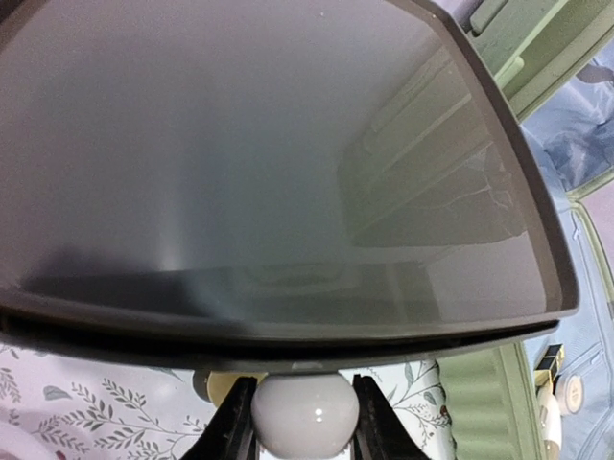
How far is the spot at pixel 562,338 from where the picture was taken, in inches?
The spot at pixel 562,338 sits about 13.8 in away.
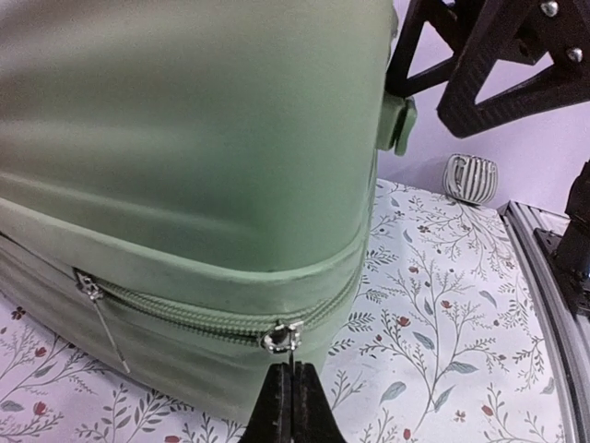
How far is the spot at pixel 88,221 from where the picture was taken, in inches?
The spot at pixel 88,221 sits about 3.7 in away.
